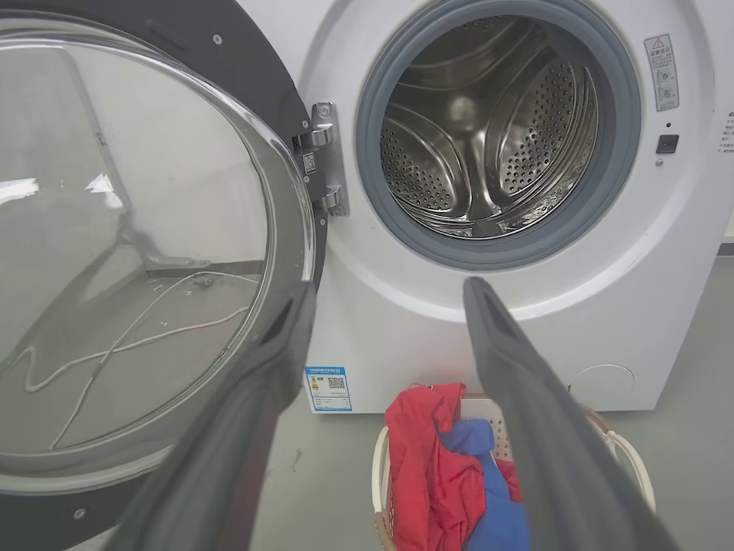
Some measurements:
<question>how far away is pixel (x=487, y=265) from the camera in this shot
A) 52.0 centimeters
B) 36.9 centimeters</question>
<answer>A)</answer>
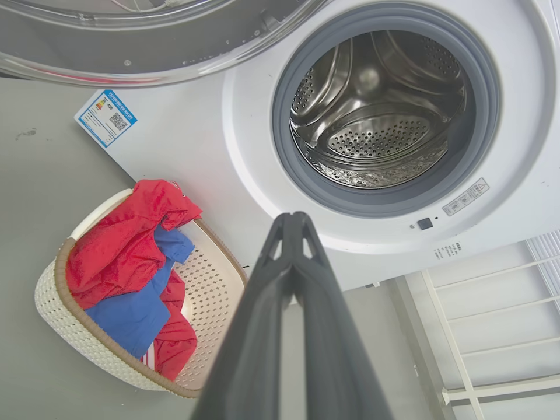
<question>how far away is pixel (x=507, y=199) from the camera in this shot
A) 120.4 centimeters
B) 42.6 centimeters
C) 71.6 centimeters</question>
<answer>B)</answer>
